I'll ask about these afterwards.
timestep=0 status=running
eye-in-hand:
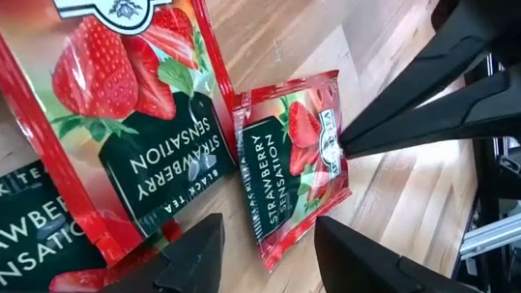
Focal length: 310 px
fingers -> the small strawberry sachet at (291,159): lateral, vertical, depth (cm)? Right: 0.8 centimeters, then up: 2.0 centimeters, then forward: 2.2 centimeters.
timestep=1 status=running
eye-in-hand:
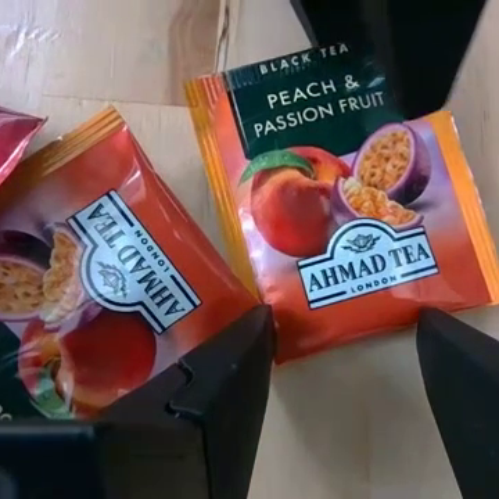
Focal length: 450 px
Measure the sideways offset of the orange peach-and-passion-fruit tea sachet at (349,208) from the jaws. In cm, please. Left: 0.1 centimeters.
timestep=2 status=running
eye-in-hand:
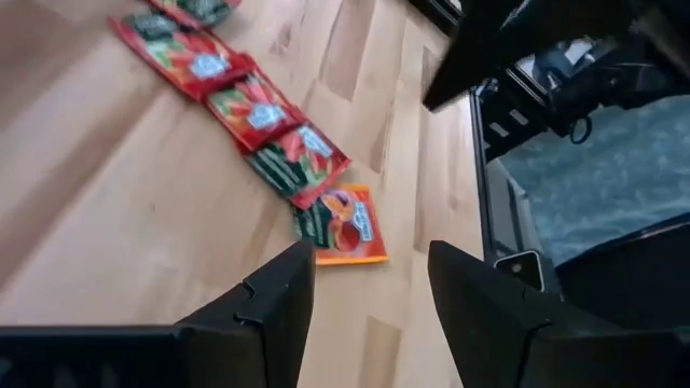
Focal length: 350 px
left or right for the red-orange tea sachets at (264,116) Left.
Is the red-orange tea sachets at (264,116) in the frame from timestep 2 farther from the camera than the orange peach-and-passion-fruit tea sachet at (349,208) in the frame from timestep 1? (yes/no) Yes.
